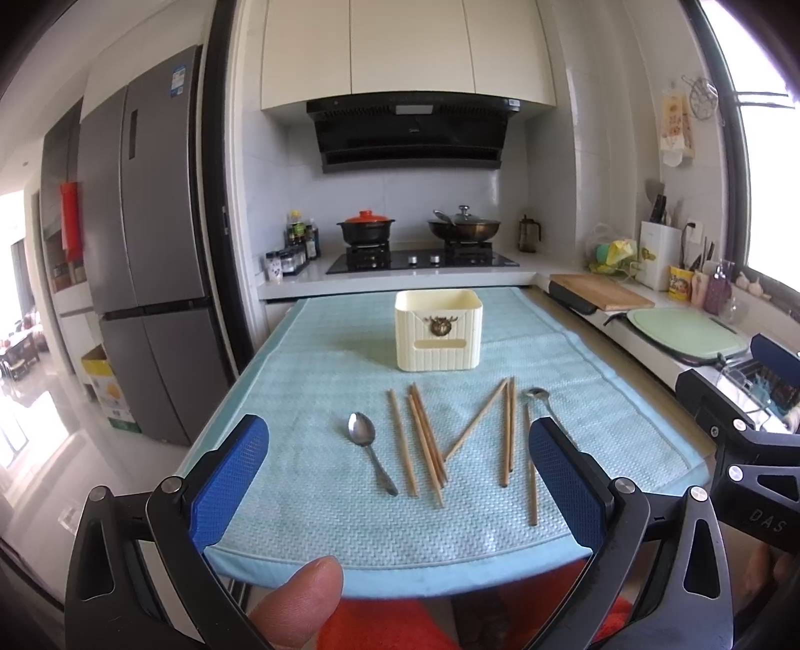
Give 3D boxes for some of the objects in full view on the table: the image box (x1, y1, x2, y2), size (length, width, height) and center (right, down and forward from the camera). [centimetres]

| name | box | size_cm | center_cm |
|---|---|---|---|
| metal spoon | [348, 412, 398, 496] | [13.7, 3.5, 2.5] | [-3.5, 16.7, 38.8] |

